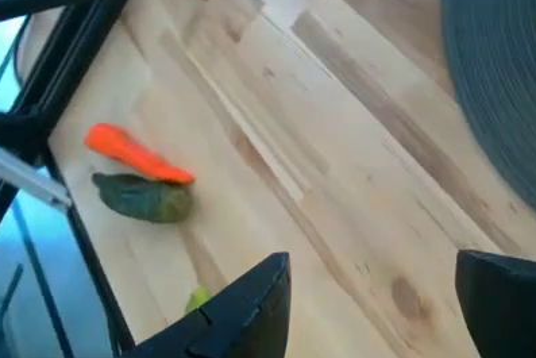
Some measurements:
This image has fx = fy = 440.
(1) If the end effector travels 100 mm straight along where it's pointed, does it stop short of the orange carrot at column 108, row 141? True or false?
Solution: True
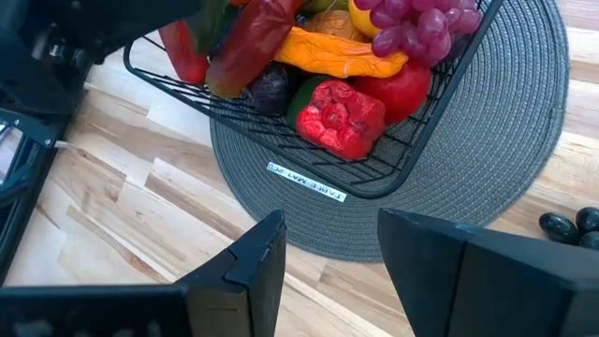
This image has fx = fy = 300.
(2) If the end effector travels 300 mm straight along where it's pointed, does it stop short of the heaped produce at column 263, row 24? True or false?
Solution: False
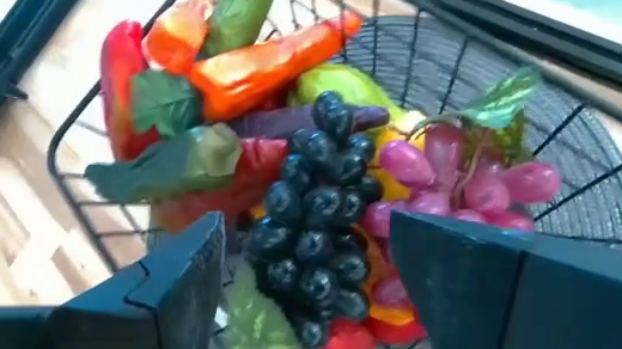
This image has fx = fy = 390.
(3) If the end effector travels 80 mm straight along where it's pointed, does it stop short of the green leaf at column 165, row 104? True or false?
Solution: True
